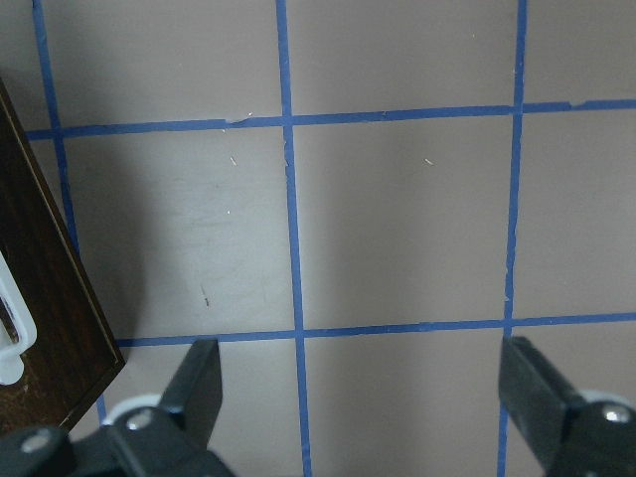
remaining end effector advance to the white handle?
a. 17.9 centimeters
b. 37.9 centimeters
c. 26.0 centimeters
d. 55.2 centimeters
a
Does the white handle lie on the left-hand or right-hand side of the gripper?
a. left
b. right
a
